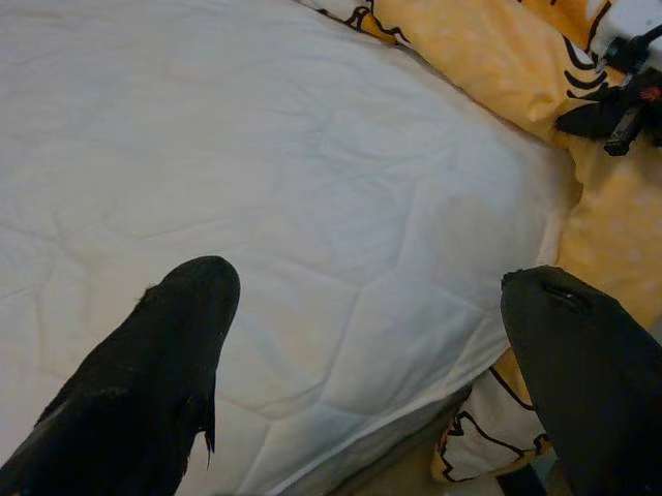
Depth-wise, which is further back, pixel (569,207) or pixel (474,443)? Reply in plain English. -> Pixel (474,443) sits farther back.
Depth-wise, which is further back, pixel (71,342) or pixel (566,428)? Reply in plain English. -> Pixel (71,342) sits farther back.
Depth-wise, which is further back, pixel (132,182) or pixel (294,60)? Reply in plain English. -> Pixel (294,60) sits farther back.
